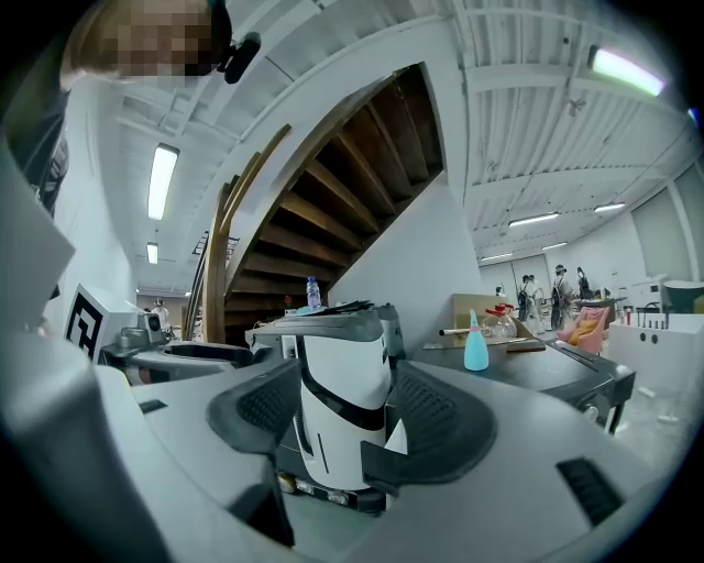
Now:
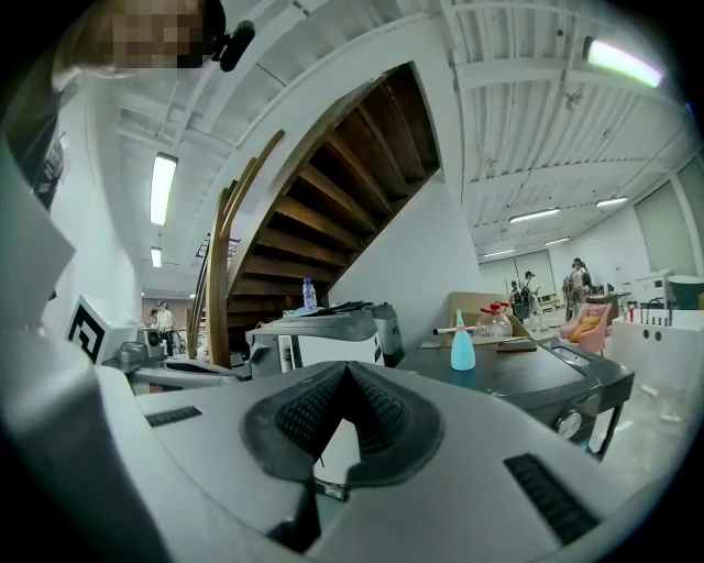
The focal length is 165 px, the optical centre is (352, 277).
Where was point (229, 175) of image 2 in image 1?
[231, 169]
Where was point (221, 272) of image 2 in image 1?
[219, 269]
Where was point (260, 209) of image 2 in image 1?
[262, 205]
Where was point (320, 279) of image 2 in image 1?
[320, 279]
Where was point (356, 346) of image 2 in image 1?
[366, 347]
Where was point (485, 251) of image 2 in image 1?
[483, 254]
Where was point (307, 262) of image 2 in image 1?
[308, 260]
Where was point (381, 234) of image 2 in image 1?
[383, 235]
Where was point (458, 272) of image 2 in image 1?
[460, 274]
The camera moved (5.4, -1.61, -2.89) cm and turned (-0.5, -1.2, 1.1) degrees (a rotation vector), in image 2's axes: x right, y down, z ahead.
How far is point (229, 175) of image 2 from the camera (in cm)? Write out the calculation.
Same point in image 1: (231, 169)
Lens distortion: too large to triangulate
Estimated depth ≈ 122.8 cm
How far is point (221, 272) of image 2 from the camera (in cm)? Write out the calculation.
Same point in image 1: (219, 269)
Lens distortion: too large to triangulate
Estimated depth ≈ 124.7 cm
